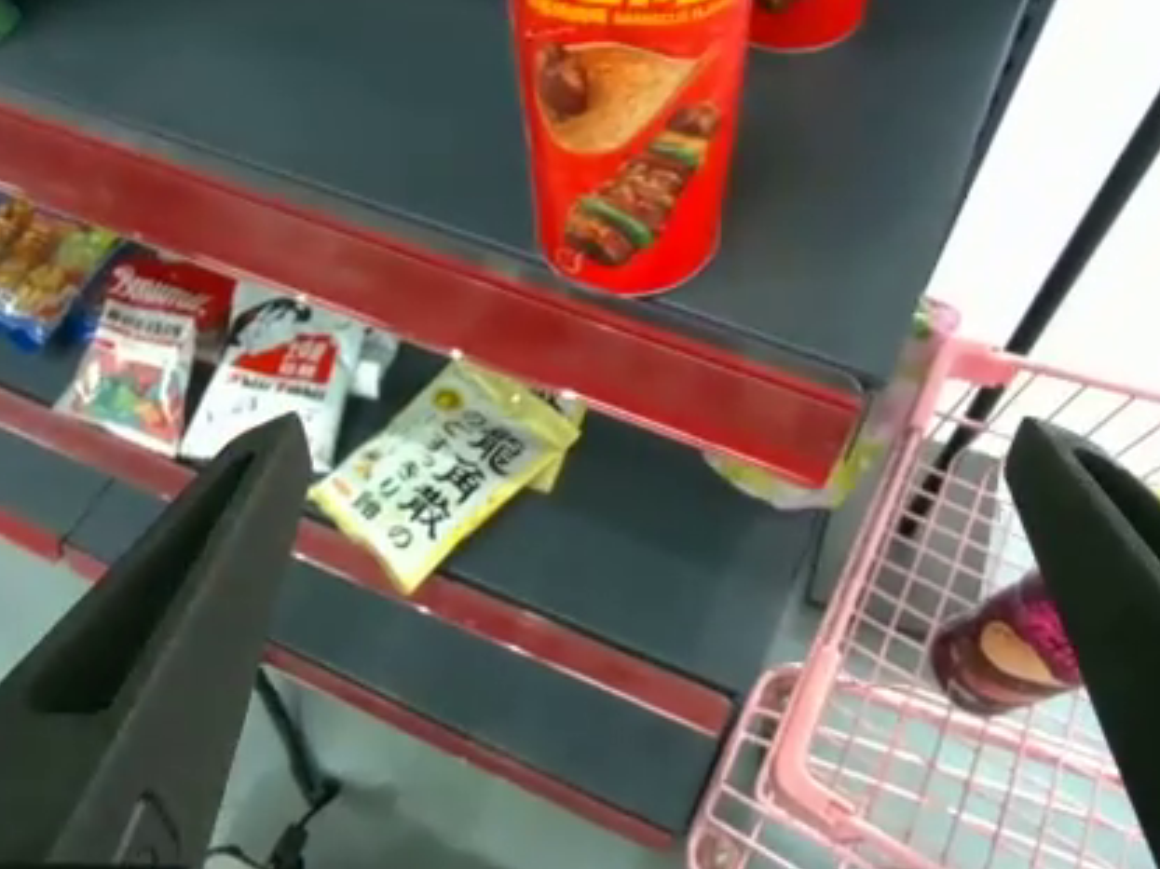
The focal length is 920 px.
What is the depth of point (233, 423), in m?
0.78
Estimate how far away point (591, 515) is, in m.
0.76
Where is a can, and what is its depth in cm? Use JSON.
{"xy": [627, 40], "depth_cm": 22.7}
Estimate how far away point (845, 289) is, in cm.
32.5
